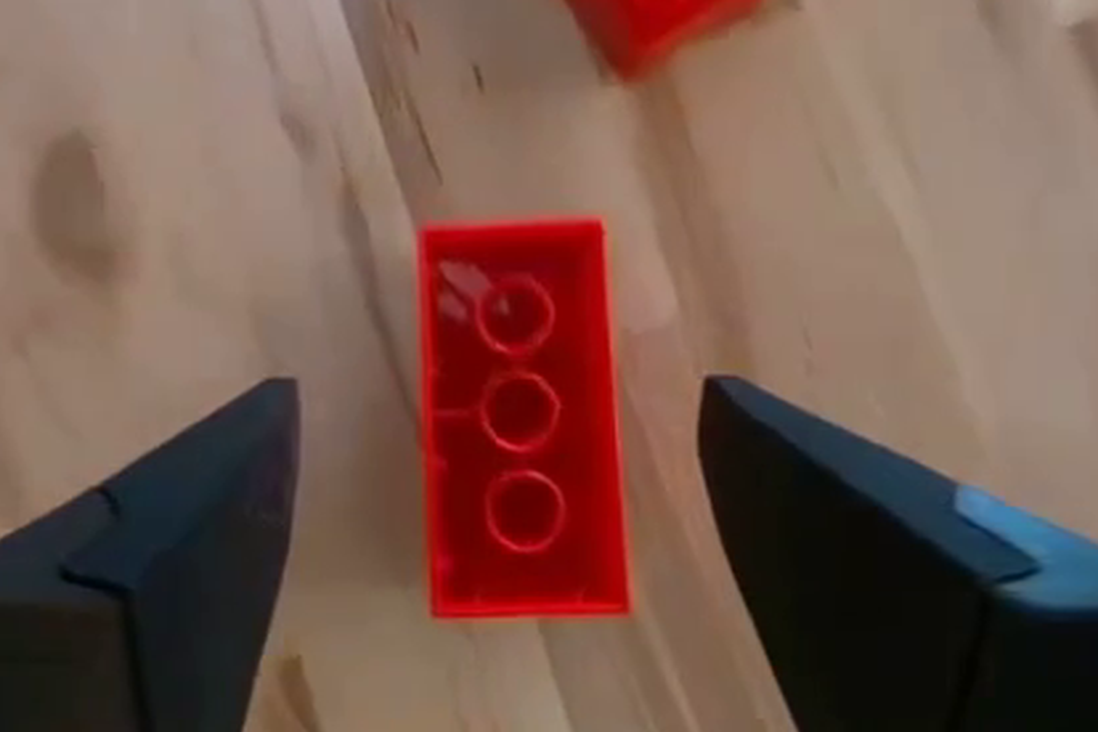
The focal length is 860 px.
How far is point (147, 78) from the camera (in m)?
0.178
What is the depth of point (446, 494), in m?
0.142
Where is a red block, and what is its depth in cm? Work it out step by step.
Pixel: (521, 404)
Endpoints: (508, 223), (531, 612)
Span in pixels = sqrt((531 - 508)**2 + (612 - 223)**2) = 390 px
Real span ~ 6.3 cm
Distance = focal length * real span / span in pixels = 860 * 6.3 / 390 = 13.9 cm
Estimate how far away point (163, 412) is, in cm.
16.7
